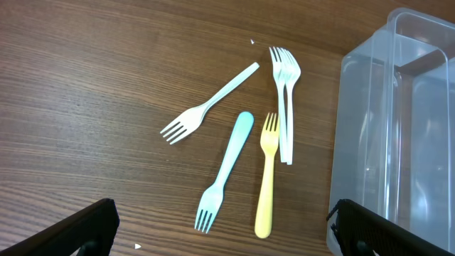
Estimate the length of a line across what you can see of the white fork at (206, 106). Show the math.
True size ≈ 16.4 cm
Endpoints: (166, 139), (258, 64)
Size in the image = √((258 - 166)² + (139 - 64)²) = 119 px
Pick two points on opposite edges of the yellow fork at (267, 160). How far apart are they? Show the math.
True size ≈ 16.2 cm
Endpoints: (262, 238), (271, 113)
Size in the image = √((271 - 262)² + (238 - 113)²) = 125 px
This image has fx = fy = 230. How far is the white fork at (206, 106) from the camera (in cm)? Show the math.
Depth = focal length · true size / size in the image = 230 · 16.4 / 119 = 31.7 cm
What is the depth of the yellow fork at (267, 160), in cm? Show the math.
Depth = focal length · true size / size in the image = 230 · 16.2 / 125 = 29.8 cm
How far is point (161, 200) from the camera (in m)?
0.27
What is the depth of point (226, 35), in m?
0.33
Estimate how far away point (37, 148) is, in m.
0.26
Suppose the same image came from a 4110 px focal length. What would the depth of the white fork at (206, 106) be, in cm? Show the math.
Depth = focal length · true size / size in the image = 4110 · 16.4 / 119 = 566.4 cm
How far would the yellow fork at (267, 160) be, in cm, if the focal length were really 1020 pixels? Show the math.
Depth = focal length · true size / size in the image = 1020 · 16.2 / 125 = 132.2 cm
